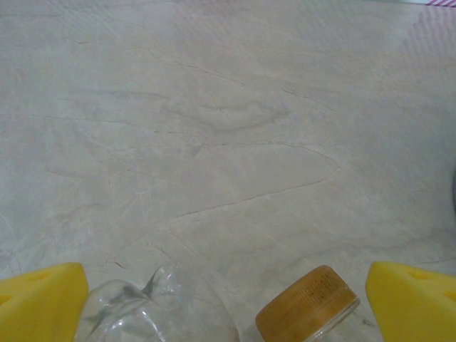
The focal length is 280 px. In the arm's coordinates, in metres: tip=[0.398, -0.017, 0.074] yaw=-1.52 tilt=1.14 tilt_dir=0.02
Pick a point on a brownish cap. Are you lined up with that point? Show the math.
Brownish cap: at (283, 313)
Spot straight below the gripper: (217, 314)
Gap right in the image ≈ 0.023 m
Gap up in the image ≈ -0.006 m
Image right, in the arm's axes = (cos(yaw), sin(yaw)) = (cos(-1.52), sin(-1.52)) = (0.051, -0.999)
Image up, in the arm's axes = (-sin(yaw), cos(yaw)) = (0.999, 0.051)
Move = gap right × image right + gap up × image up = 0.023 × (0.051, -0.999) + (-0.006) × (0.999, 0.051) = (-0.005, -0.023) m
New position = tip + move = (0.398, -0.017) + (-0.005, -0.023) = (0.393, -0.040) m
Length of the move = √((-0.005)² + (-0.023)²) = 0.024 m
Lined up (within 0.02 m)? 0.024 ≥ 0.02, so no
